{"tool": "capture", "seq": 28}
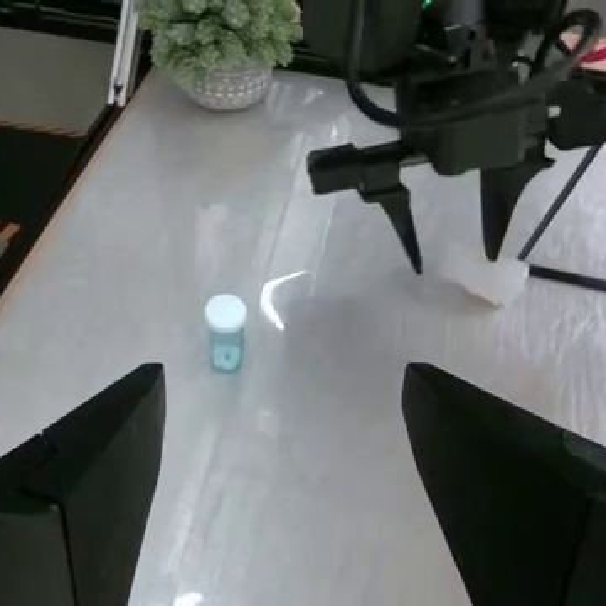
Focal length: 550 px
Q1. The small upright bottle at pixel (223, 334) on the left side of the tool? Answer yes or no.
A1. yes

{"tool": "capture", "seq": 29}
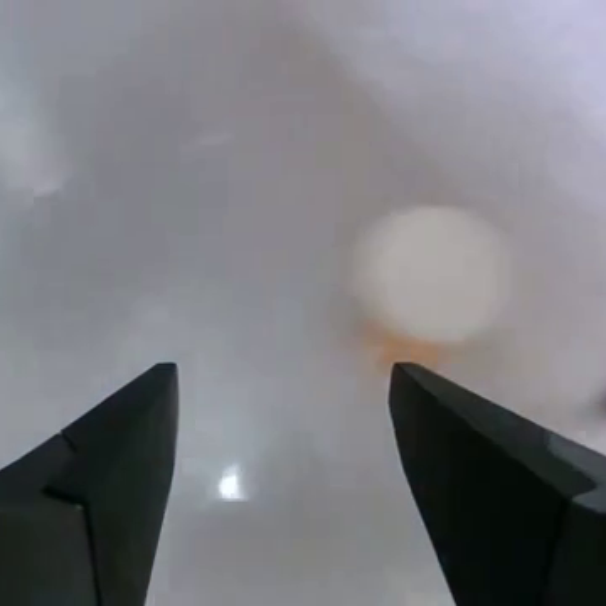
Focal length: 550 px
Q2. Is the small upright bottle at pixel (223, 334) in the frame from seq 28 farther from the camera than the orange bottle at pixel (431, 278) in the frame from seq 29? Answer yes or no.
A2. yes

